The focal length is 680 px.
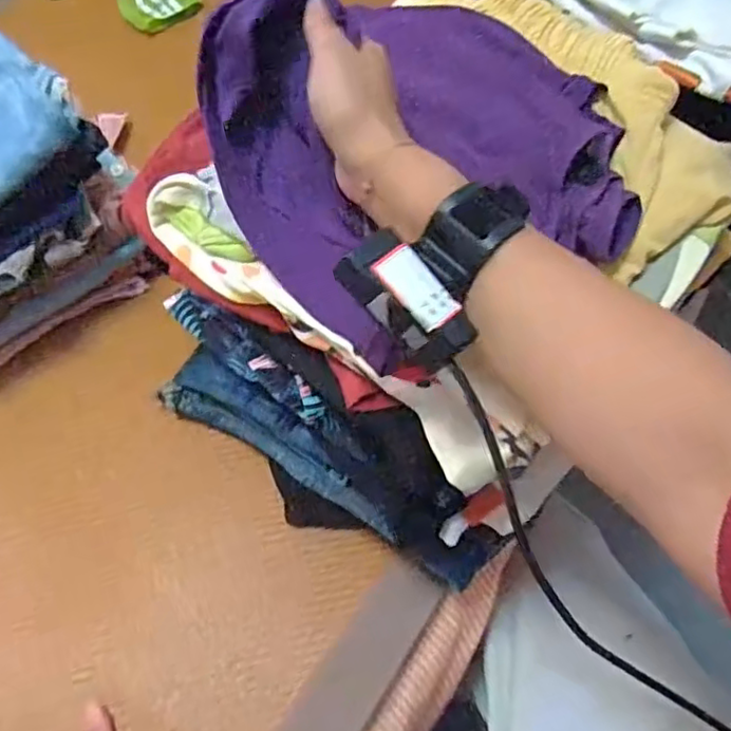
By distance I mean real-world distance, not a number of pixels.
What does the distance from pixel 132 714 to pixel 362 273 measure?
1.211 ft

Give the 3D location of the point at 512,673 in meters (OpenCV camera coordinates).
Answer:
(0.120, 0.248, 0.576)

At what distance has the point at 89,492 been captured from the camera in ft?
1.921

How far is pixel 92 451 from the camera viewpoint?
23.70 inches

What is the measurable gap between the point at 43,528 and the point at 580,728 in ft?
1.458

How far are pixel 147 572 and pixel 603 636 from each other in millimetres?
361

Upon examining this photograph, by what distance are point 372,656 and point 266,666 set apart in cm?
7.7

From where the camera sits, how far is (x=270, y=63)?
15.07 inches

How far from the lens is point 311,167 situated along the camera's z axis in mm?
403

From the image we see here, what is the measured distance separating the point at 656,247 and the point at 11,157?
1.527 feet

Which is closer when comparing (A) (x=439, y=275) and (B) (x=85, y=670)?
(A) (x=439, y=275)

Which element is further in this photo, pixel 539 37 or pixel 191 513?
pixel 191 513

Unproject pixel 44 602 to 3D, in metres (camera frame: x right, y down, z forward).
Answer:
(-0.244, 0.178, 0.534)

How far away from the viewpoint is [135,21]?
86.5cm

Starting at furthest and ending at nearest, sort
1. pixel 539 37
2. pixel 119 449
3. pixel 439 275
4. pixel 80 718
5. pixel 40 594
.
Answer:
pixel 119 449
pixel 40 594
pixel 80 718
pixel 539 37
pixel 439 275

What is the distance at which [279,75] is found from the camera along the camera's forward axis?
0.386 meters

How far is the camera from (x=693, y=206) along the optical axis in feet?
1.260

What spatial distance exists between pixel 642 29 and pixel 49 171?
0.453 m

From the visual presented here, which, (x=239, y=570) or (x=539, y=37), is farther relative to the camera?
(x=239, y=570)

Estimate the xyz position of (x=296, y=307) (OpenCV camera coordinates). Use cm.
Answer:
(-4.3, -3.7, 41.7)

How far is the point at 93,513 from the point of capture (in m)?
0.574

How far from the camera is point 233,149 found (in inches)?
15.93

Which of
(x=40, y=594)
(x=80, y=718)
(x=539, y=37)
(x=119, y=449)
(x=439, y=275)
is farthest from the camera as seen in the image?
(x=119, y=449)
